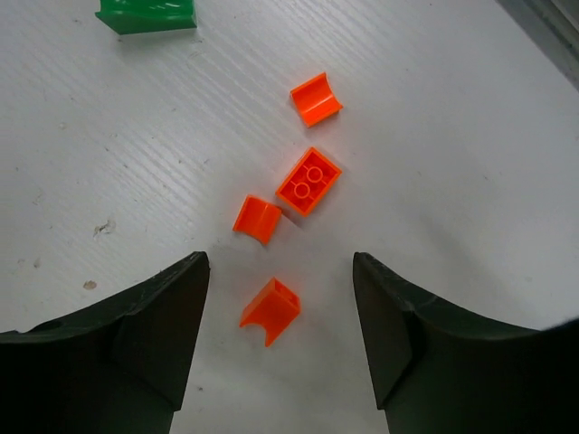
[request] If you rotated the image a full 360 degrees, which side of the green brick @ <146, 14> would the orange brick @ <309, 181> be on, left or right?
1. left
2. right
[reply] 2
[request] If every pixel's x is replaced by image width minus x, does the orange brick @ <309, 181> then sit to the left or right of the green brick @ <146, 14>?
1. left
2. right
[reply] 1
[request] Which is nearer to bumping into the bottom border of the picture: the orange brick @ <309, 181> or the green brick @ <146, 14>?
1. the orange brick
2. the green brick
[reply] 1
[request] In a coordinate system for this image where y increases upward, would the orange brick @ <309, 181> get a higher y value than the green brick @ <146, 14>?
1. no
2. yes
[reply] 1
